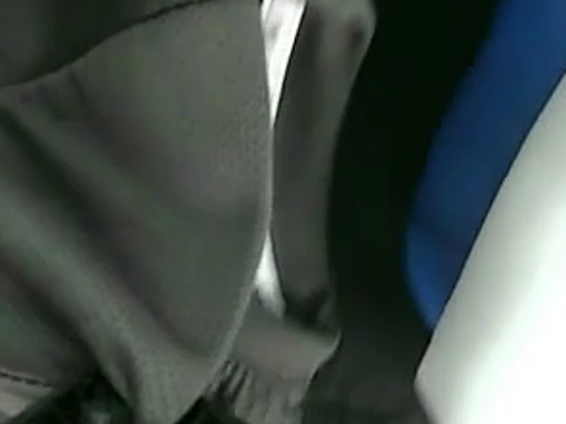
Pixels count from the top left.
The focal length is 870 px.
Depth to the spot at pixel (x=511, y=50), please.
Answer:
Looks like 19.8 cm.
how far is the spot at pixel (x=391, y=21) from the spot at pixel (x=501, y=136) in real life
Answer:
I'd say 4.8 cm.
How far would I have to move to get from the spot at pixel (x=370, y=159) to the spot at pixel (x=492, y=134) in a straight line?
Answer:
It's about 3.7 cm.
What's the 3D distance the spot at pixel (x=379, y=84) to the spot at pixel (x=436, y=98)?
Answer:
Somewhere around 1.5 cm.
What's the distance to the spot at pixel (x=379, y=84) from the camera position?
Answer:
I'd say 22.7 cm.
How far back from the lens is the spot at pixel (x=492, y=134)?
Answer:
Estimated at 19.9 cm.
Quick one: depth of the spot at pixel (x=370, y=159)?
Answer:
Maybe 22.8 cm.
